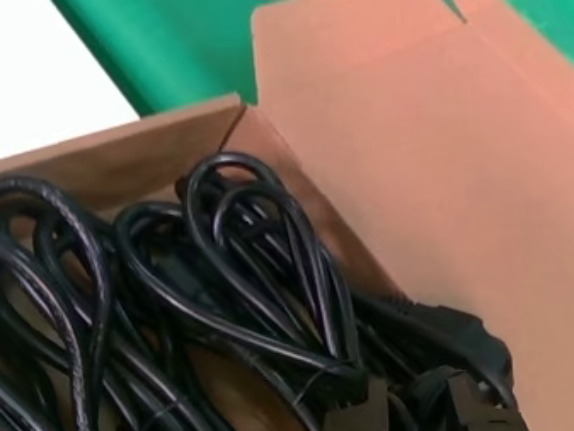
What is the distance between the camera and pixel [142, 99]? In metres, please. around 0.361 metres
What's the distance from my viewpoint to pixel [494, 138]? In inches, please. around 14.0 inches
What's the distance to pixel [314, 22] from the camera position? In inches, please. around 13.9 inches
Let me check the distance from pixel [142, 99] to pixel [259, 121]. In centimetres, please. around 8.1 centimetres
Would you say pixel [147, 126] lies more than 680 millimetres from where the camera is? no
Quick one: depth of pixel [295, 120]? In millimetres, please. around 324 millimetres
